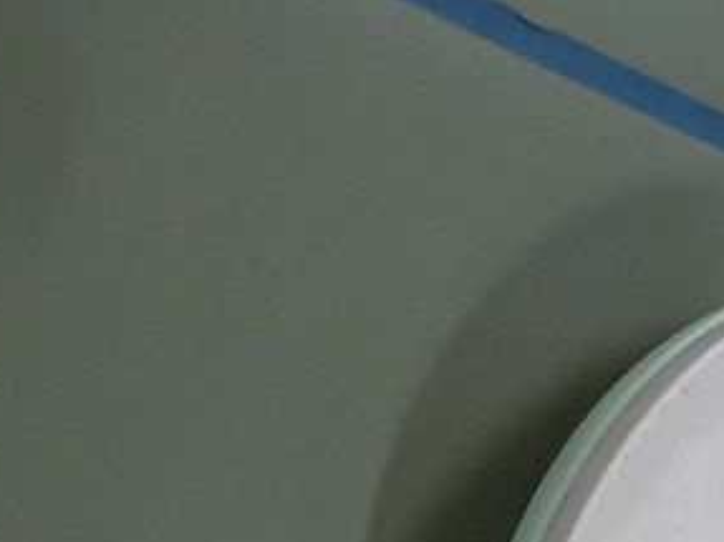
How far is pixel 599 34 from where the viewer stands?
299mm

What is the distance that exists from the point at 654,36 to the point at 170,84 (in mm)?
133

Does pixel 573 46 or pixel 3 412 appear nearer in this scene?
pixel 3 412

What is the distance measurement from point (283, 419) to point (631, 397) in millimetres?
83

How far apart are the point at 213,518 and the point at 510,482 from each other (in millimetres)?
77

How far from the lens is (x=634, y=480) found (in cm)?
29.1

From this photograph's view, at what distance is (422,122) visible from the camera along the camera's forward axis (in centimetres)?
27.7

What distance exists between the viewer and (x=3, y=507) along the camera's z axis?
0.789ft

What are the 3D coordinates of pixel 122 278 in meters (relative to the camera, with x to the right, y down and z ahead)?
(-0.049, 0.002, 0.248)

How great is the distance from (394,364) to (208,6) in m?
0.09

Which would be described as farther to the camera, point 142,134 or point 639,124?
point 639,124

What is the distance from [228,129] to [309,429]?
0.07 meters

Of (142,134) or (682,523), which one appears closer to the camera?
(142,134)

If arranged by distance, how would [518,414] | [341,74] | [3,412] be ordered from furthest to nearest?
[518,414]
[341,74]
[3,412]

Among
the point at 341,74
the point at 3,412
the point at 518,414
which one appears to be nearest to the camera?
the point at 3,412

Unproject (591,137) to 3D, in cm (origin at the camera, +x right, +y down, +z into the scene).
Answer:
(5.9, -3.5, 29.9)

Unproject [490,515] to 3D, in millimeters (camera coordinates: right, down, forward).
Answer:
(32, 61, 291)

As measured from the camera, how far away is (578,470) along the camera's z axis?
0.894 ft

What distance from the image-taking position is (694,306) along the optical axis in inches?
12.58

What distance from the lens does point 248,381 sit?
26.2 cm

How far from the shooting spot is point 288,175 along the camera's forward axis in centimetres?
26.3

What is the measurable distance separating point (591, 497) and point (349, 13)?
12.3cm

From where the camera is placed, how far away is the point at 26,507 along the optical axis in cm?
24.3
